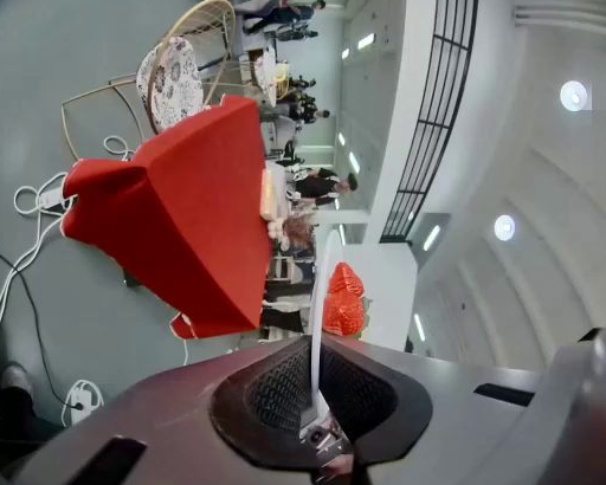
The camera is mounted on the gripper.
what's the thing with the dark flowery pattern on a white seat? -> It's a chair with a thin, curved metal-looking frame.
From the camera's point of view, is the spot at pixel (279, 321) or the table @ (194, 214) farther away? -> spot at pixel (279, 321)
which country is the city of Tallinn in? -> Estonia
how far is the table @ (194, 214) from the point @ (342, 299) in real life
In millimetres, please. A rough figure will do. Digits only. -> 327
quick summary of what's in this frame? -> A sideways wide-angle view past a gripper into a large indoor hall, with a red-draped table, chairs, cables on the floor and people in the background.
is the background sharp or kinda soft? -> Kinda soft and blurry
